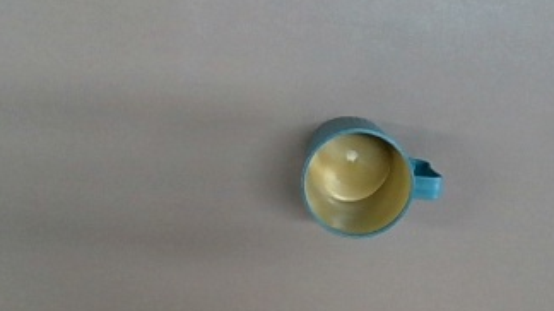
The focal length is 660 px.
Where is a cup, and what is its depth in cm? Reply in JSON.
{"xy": [359, 180], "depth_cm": 57.0}
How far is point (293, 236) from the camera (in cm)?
59.7
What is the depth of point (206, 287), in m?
0.611
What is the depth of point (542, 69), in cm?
55.3
